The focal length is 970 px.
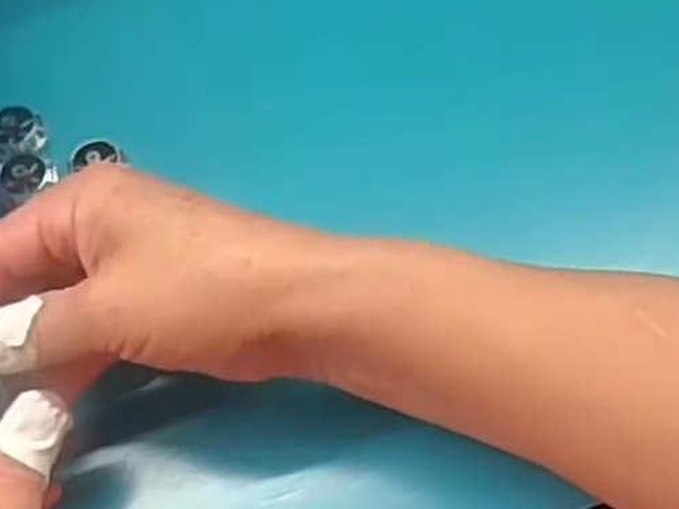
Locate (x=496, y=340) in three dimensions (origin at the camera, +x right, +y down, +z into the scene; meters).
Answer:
(0.047, 0.026, 0.292)

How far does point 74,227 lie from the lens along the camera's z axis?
1.008 ft

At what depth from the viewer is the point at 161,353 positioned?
291 millimetres

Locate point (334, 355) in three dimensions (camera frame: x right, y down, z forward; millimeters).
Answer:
(-2, 32, 300)

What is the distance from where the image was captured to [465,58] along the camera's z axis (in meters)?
0.467

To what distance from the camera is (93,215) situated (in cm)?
30.5

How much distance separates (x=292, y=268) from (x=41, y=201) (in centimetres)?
9.3

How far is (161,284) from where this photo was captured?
11.34 inches

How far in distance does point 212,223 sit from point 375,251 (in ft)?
0.165

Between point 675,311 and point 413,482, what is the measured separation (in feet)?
0.367

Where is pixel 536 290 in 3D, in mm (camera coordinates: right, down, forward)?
(59, 11, 292)

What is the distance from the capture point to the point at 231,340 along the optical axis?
11.44 inches

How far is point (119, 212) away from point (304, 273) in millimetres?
64

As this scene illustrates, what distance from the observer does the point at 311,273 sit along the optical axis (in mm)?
287

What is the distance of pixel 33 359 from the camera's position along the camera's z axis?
307 mm

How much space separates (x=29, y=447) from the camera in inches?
11.85
